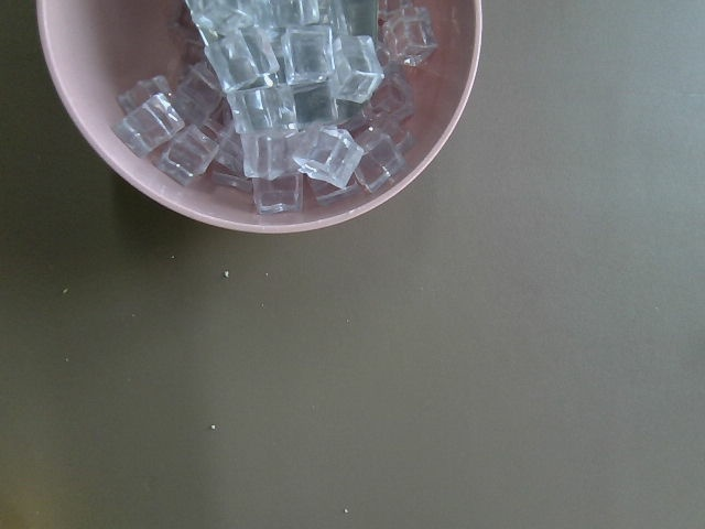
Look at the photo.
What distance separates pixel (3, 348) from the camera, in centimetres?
Depth: 31.3 centimetres.

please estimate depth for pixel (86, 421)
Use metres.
Its depth is about 0.321 metres.

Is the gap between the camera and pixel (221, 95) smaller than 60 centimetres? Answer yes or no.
yes

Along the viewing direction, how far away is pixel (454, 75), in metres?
Its depth is about 0.257 metres.

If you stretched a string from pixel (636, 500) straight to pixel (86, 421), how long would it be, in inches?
15.1 inches

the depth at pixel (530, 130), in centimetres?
I'd estimate 34.8 centimetres.

